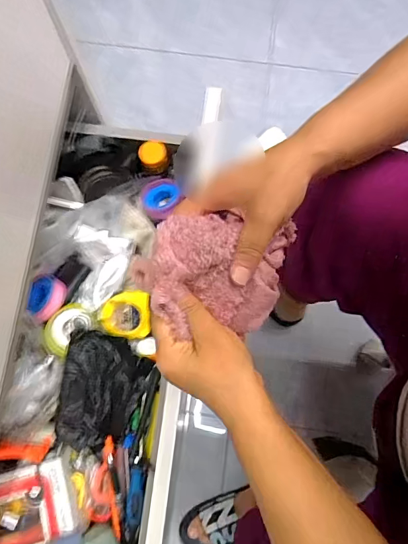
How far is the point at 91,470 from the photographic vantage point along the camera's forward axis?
58.1cm

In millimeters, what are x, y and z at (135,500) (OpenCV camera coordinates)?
(-98, 328, 563)

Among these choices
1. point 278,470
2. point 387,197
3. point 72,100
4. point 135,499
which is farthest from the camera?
point 72,100

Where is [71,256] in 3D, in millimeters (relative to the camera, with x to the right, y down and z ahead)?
(-220, -25, 654)

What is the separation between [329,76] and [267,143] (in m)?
0.257

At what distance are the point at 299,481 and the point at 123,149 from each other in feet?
1.876

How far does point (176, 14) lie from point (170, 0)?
0.132ft

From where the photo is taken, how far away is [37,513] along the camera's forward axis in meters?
0.560

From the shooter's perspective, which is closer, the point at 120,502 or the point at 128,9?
the point at 120,502

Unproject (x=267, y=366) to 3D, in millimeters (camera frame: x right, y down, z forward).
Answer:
(134, 200, 830)

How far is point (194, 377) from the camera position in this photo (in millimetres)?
302

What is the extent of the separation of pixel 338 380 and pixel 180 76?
0.827m

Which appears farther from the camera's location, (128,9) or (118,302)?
(128,9)

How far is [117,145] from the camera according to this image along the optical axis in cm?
67.8

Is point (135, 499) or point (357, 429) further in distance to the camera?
point (357, 429)

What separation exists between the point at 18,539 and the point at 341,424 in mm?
602

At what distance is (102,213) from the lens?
0.639 metres

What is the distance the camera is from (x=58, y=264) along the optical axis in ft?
2.116

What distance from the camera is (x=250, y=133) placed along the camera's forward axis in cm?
101.4

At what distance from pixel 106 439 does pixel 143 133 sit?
796 mm

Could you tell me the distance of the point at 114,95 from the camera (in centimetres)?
102.6

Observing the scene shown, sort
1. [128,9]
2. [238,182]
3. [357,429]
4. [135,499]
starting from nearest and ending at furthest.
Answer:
[238,182] → [135,499] → [357,429] → [128,9]

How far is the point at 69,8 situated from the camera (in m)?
1.131
